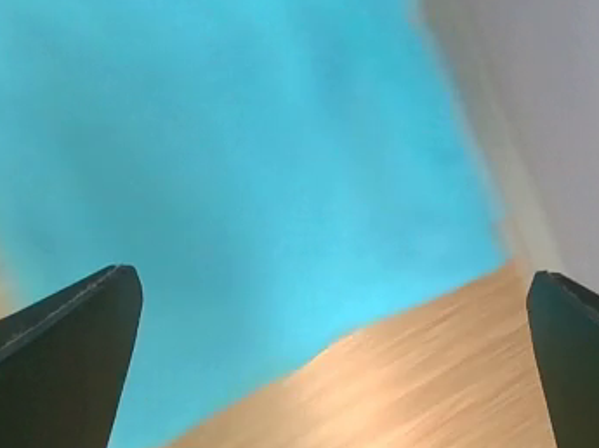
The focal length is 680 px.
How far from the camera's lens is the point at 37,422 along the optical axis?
10.5cm

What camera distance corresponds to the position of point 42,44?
28.9 cm

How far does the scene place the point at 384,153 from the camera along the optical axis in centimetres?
32.9

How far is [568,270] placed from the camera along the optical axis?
14.44 inches

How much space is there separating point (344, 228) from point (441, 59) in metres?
0.100

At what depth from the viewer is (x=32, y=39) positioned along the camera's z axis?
0.288 metres

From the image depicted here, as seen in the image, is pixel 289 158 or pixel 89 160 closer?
pixel 89 160

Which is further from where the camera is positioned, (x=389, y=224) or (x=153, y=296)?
(x=389, y=224)

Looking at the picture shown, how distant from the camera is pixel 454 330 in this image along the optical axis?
340 mm

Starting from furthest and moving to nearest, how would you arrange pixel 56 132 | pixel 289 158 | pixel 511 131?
pixel 511 131 → pixel 289 158 → pixel 56 132

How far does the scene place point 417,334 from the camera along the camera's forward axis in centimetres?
33.4

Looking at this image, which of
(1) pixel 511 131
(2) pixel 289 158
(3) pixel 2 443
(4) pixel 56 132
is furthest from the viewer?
(1) pixel 511 131

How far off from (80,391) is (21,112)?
0.199 m

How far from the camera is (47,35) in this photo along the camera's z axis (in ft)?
0.952

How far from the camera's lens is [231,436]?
311 millimetres

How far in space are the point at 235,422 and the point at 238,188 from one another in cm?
10.6

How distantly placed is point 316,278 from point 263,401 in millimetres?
61

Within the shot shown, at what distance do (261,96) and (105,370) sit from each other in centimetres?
20.1

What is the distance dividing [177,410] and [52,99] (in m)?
0.144

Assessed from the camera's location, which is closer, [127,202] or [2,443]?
[2,443]

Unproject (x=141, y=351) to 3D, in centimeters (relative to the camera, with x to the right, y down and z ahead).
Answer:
(-6.8, 5.5, 30.1)

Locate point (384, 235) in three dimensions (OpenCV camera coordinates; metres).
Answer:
(0.042, 0.005, 0.330)

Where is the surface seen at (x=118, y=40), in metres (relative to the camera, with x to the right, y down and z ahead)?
(-0.078, -0.080, 0.297)
